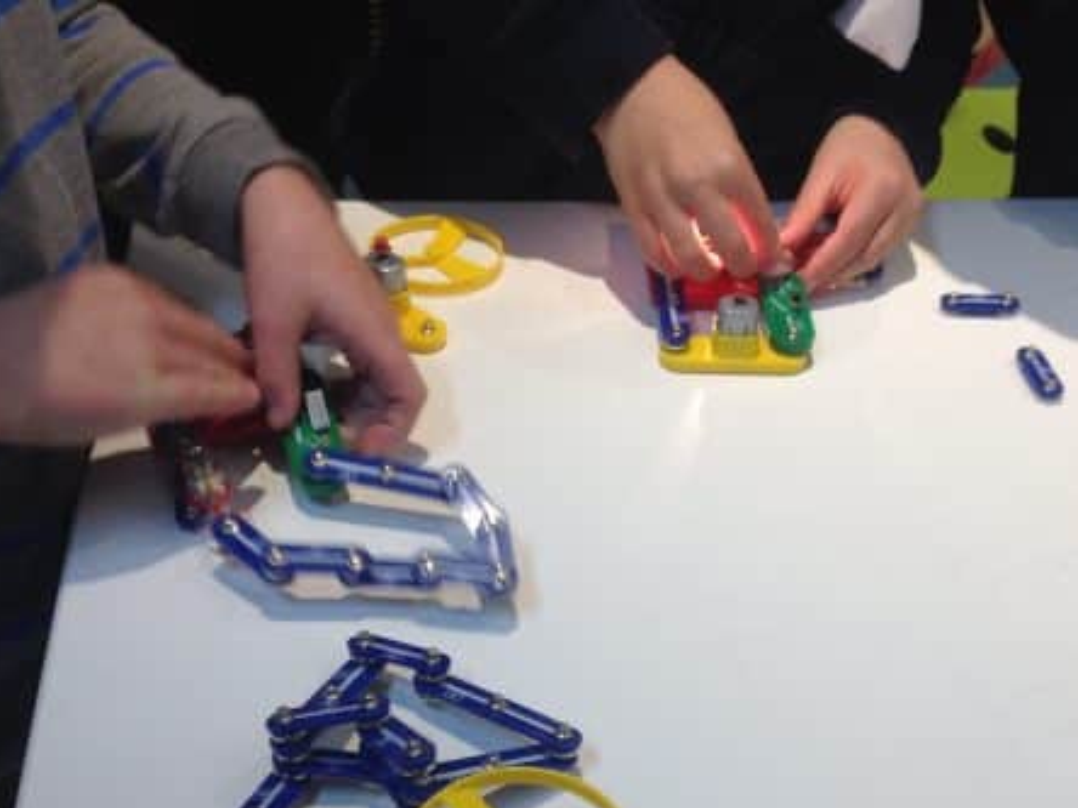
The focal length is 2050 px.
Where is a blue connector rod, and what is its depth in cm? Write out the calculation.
Pixel: (501, 712)
Opposite edges: (413, 678), (579, 743)
Size in pixels = √((579 − 413)² + (743 − 678)²) = 178 px
Physical size ≈ 6.0 cm
Depth = focal length × physical size ÷ size in pixels = 2050 × 6.0 ÷ 178 = 69.1 cm
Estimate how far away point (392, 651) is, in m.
0.71
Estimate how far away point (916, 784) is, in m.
0.68
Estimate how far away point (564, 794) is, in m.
0.68
